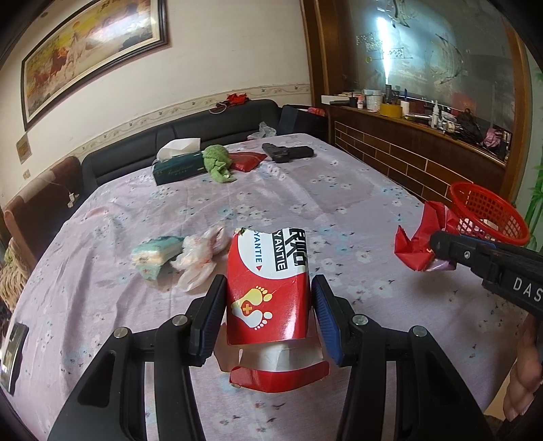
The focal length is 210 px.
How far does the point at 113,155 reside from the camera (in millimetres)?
1268

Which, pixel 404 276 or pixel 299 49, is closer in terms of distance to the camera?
pixel 404 276

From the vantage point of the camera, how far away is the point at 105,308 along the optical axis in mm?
195

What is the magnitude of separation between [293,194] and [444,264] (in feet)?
0.95

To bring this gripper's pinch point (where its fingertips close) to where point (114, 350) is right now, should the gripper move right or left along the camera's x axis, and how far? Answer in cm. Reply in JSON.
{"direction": "left", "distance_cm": 5.7}

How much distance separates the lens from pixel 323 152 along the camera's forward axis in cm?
54.4

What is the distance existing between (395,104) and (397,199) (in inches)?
29.09

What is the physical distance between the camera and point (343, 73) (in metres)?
1.09

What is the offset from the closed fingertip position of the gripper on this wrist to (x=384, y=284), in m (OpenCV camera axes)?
(0.127, 0.030, 0.071)

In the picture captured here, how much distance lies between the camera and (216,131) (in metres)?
1.40

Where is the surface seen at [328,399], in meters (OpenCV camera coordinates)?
(0.045, 0.137, 0.118)

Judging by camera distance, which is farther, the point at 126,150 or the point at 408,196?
the point at 126,150

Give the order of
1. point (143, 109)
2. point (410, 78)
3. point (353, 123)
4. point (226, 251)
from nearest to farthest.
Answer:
point (226, 251), point (353, 123), point (143, 109), point (410, 78)

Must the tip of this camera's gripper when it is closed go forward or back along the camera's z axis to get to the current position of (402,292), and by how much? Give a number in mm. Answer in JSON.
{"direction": "forward", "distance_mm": 56}

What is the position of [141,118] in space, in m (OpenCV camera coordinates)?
(-1.114, -0.921, 1.364)

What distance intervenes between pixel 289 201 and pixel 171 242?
0.673 feet

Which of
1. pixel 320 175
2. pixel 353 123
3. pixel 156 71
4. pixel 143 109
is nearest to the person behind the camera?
pixel 320 175

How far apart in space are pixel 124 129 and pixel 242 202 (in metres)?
1.77

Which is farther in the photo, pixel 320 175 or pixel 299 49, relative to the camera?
pixel 299 49

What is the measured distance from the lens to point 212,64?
1.29 meters

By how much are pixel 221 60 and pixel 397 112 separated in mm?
1440

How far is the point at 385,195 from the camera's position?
34.0 cm

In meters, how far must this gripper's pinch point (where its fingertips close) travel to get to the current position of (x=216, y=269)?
0.14

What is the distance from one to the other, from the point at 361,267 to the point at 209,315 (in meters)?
0.20

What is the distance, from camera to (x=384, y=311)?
17.5 centimetres

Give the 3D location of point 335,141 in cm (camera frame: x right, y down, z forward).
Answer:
(43.7, -57.2, 128.6)

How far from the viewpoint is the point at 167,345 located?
5.9 cm
